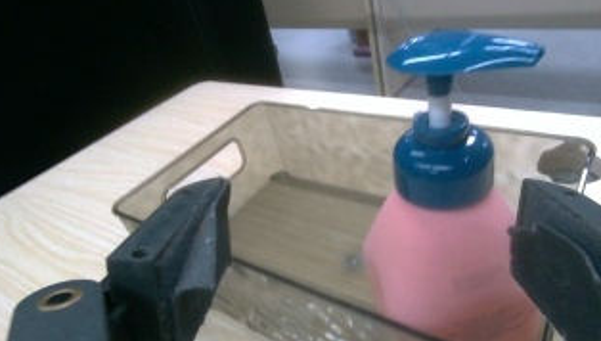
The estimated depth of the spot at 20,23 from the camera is 919mm.
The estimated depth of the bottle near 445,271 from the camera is 150mm.
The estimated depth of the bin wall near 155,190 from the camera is 303mm.
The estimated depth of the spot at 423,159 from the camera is 145mm.
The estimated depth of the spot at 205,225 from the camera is 87mm.
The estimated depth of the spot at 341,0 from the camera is 1659mm.
